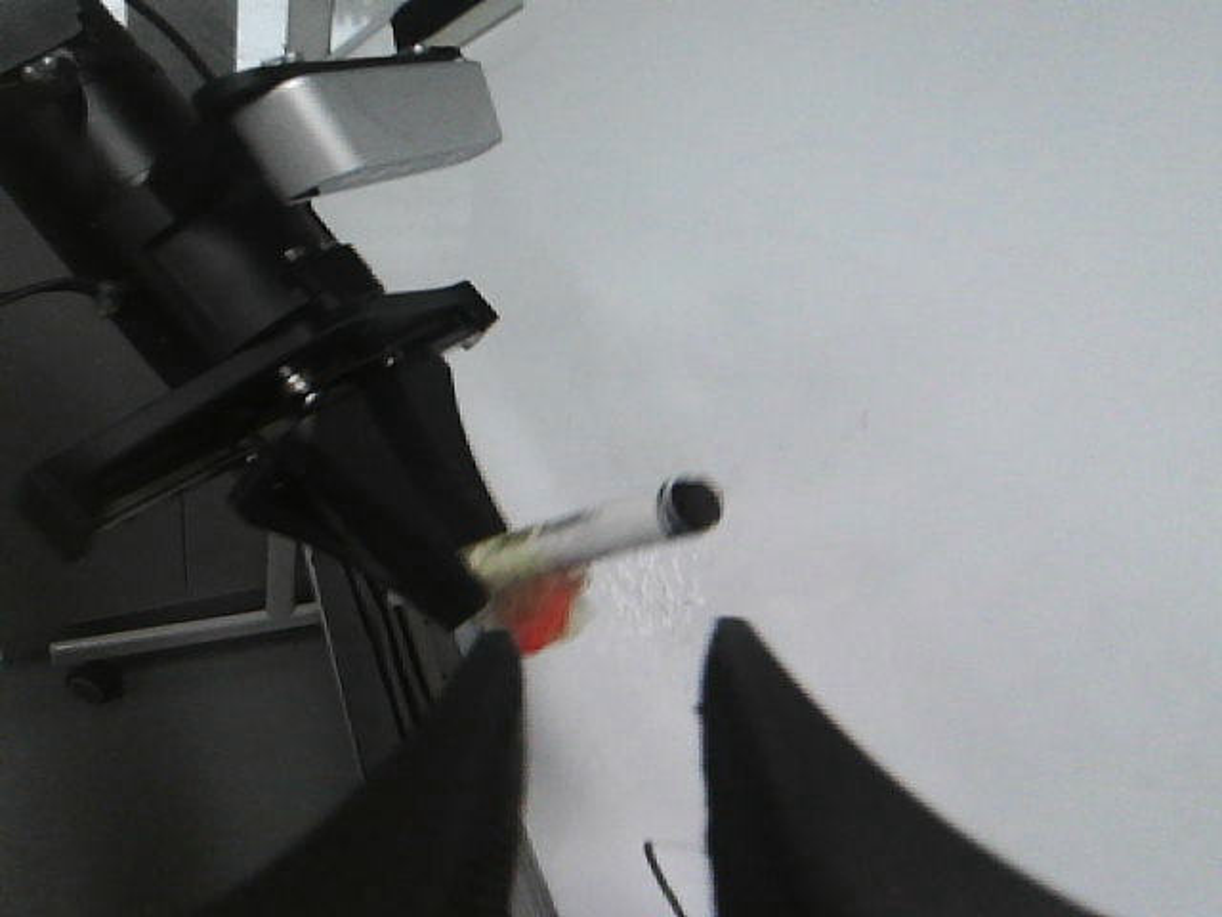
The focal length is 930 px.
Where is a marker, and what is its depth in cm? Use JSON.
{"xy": [684, 507], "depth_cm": 23.9}
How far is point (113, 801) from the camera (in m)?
1.230
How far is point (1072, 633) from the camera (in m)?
0.332
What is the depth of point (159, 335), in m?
0.263
